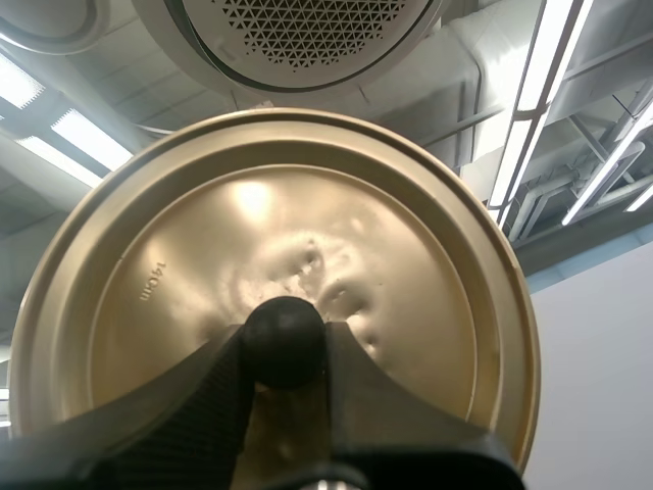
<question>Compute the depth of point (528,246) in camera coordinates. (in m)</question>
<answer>I'd estimate 5.113 meters.</answer>
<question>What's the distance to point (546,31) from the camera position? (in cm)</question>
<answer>Roughly 168.6 centimeters from the viewpoint.</answer>
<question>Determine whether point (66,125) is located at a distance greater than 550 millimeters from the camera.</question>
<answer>Yes</answer>
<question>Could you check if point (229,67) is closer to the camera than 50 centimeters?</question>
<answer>No</answer>
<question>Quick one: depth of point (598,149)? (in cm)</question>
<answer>Roughly 357.9 centimeters from the viewpoint.</answer>
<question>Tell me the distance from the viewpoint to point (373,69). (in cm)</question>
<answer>Depth: 143.9 centimeters.</answer>
